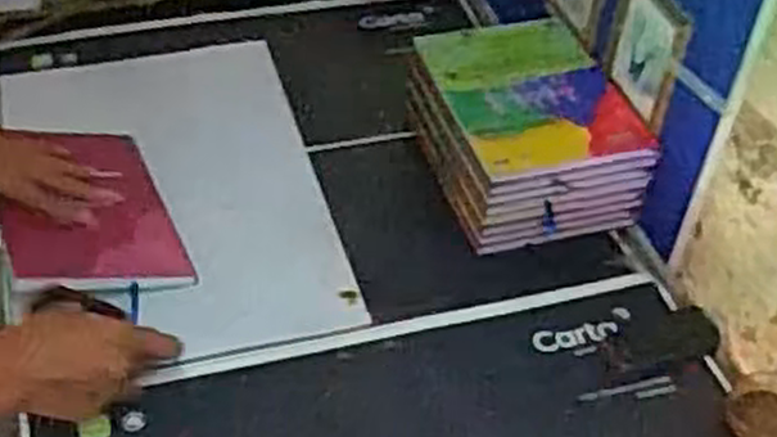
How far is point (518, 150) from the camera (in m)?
1.058
